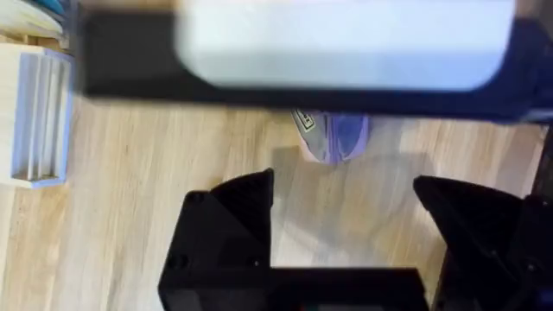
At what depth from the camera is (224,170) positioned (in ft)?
1.377

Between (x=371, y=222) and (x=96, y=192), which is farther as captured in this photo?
(x=96, y=192)

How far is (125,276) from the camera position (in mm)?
454

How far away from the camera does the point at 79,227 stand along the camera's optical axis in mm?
463

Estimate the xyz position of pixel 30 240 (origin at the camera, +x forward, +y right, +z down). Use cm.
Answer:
(48.0, -37.1, 12.5)

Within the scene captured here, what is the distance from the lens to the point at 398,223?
0.384 m

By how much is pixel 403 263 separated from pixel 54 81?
52.2 cm

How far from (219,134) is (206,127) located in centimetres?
2.0

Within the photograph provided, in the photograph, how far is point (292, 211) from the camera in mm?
406

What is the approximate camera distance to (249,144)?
0.412 metres

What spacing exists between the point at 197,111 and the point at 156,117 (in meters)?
0.060

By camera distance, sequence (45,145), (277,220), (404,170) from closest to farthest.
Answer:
(404,170), (277,220), (45,145)

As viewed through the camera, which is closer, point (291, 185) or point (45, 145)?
point (291, 185)

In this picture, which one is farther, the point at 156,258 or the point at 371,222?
the point at 156,258

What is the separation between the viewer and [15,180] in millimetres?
419

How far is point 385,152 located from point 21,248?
553 mm

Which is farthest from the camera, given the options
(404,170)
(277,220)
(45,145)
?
(45,145)

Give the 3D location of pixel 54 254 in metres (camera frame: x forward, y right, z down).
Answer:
(0.474, -0.331, 0.144)

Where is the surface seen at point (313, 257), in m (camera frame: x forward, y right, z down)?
(0.405, 0.050, 0.127)

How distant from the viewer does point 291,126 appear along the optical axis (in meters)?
0.401

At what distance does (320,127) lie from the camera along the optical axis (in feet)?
1.084

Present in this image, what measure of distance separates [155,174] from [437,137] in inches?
14.41

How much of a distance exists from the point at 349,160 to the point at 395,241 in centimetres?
11.4
